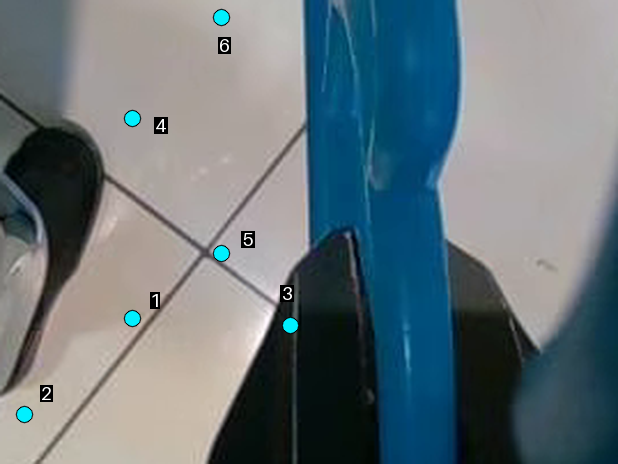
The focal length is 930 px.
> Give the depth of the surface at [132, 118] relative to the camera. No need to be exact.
0.64 m
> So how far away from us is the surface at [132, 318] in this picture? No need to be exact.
0.66 m
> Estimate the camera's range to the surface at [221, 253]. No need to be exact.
0.66 m
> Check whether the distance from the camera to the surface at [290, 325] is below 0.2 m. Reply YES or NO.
YES
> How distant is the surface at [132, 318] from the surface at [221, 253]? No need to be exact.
0.08 m
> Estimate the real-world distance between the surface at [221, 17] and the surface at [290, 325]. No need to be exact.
0.58 m
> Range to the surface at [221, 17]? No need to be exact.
0.63 m
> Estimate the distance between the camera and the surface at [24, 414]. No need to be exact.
0.67 m
